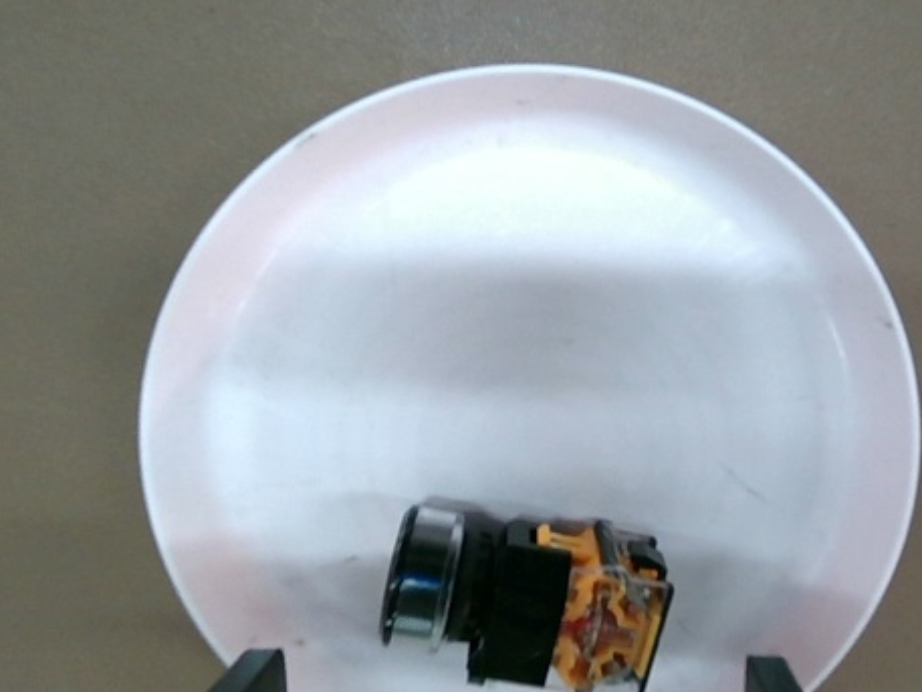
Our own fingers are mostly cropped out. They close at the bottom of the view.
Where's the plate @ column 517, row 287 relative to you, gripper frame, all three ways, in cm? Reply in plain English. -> 0.3 centimeters to the left, 8.1 centimeters up and 3.9 centimeters forward to reach the plate.
